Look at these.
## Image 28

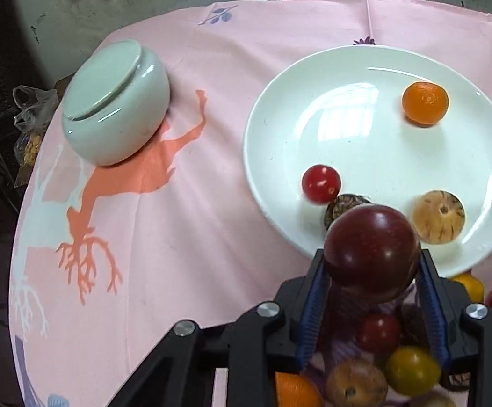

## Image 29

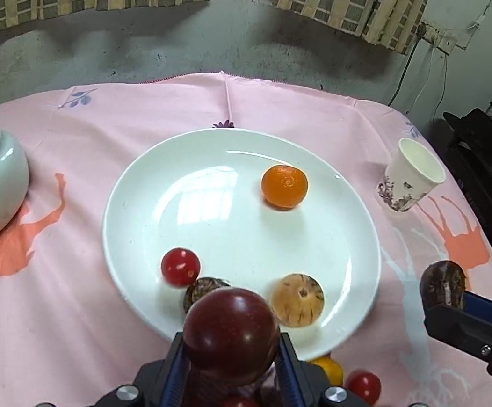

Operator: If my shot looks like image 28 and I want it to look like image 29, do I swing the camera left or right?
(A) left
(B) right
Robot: (B)
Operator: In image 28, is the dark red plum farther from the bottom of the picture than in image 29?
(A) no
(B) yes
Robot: (B)
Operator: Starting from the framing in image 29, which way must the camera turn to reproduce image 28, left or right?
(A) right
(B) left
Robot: (B)
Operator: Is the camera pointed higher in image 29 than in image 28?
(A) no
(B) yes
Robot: (B)
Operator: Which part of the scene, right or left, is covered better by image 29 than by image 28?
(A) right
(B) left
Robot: (A)
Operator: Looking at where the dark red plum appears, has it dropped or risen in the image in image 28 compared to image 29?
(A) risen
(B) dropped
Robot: (A)
